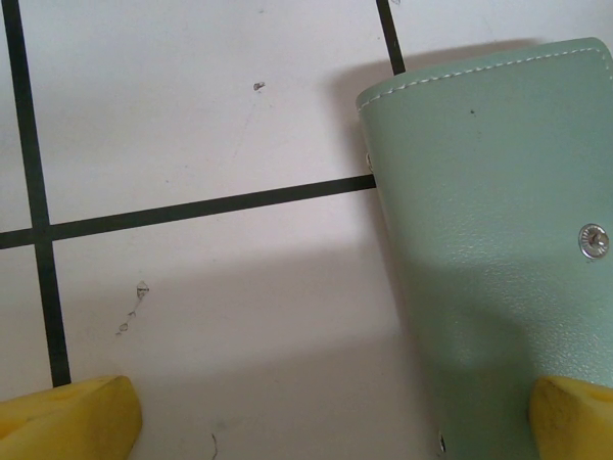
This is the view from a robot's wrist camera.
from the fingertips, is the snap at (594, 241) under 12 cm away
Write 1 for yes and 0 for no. 1
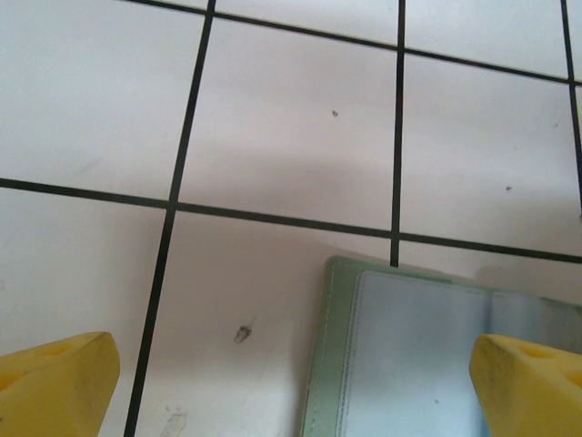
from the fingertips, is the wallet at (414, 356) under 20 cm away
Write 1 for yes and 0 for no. 1
